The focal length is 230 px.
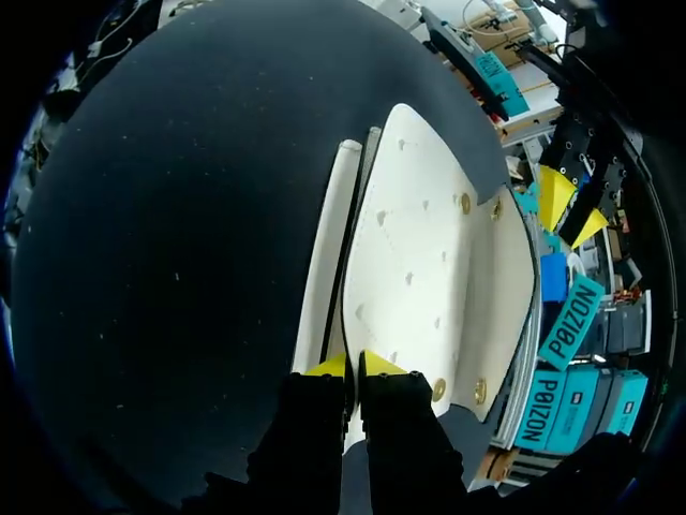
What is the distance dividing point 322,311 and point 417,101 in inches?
11.33

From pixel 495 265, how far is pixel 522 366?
80.7 cm

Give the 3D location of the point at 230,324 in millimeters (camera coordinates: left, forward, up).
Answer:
(65, 104, -31)

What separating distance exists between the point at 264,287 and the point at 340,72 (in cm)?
21.4

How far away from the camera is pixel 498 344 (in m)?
0.128

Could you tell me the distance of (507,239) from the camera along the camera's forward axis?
0.469 ft

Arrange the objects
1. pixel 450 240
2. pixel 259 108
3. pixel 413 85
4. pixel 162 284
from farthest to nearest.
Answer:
1. pixel 413 85
2. pixel 450 240
3. pixel 259 108
4. pixel 162 284

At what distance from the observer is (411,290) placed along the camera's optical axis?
0.136 meters

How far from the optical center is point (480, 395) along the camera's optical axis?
125 mm

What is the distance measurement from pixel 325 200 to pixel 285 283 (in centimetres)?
6.0

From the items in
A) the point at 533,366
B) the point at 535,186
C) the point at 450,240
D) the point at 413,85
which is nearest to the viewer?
the point at 450,240

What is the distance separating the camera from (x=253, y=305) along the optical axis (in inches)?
4.43

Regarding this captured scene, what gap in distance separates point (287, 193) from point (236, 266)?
54mm

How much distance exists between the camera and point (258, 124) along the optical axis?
0.120m

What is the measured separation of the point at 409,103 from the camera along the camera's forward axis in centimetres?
22.5

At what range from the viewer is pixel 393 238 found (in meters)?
0.125

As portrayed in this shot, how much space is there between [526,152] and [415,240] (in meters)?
3.529

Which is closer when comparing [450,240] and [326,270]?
[326,270]

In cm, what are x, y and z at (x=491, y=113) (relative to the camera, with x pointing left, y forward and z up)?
(-81.3, 93.8, 91.1)

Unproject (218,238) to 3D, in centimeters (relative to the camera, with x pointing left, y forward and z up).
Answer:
(7.3, 10.4, 1.5)

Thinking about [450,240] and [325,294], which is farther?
[450,240]

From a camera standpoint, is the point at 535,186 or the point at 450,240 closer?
the point at 450,240

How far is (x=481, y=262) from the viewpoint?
16.9 centimetres
